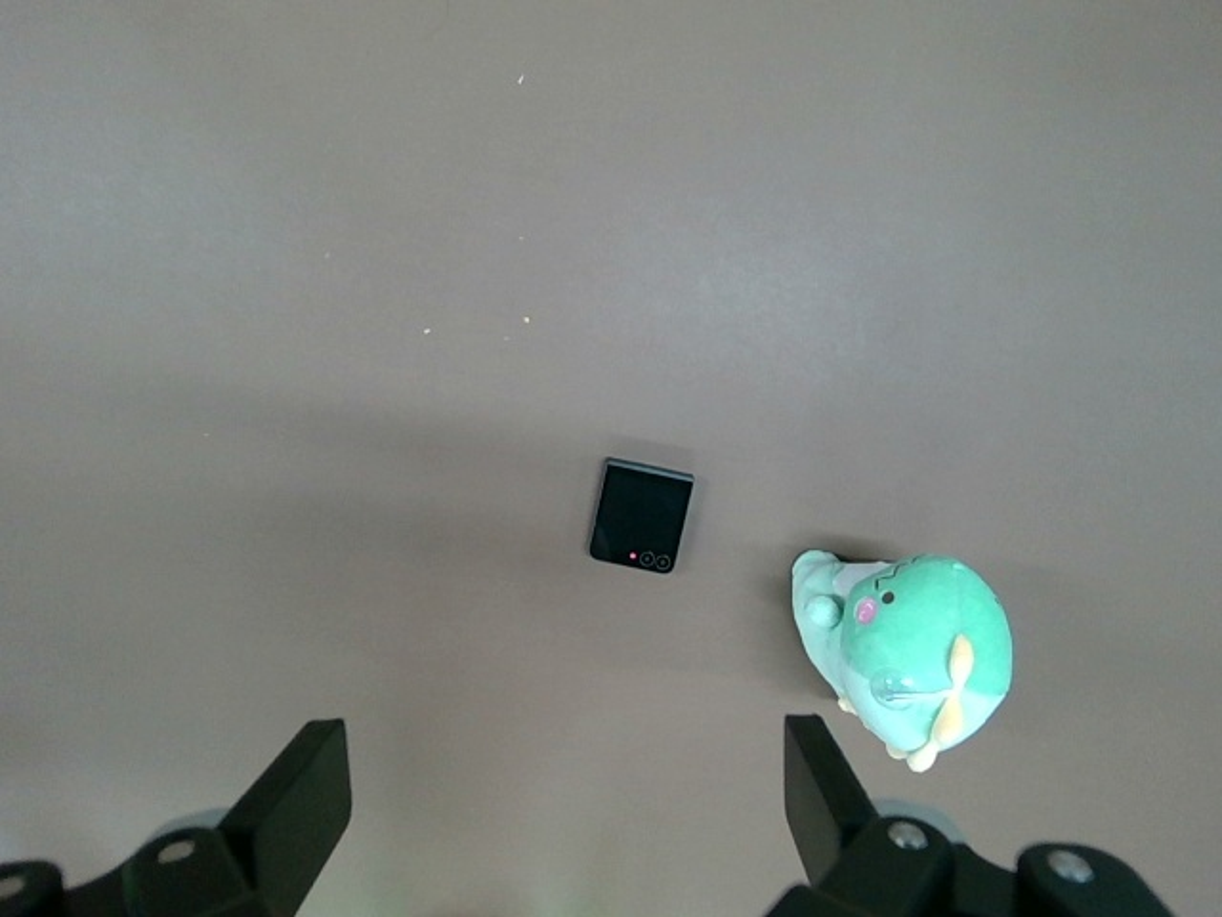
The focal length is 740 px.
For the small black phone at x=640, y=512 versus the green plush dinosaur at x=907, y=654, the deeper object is the small black phone.
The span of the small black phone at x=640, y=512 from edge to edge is 7 cm.
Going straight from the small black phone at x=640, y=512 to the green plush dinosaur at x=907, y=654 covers 23 cm.
